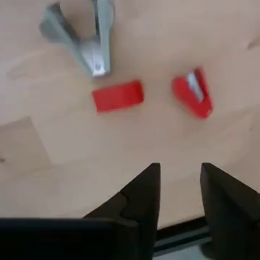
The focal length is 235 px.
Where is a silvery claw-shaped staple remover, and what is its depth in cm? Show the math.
Pixel: (85, 42)
Edges: (46, 38), (110, 38)
Apparent size = 110 - 46 = 64 px
True size ≈ 5.0 cm
Depth = focal length × true size / apparent size = 235 × 5.0 / 64 = 18.4 cm
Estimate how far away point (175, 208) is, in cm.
23.6
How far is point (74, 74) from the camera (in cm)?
18.7
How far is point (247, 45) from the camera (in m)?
0.19
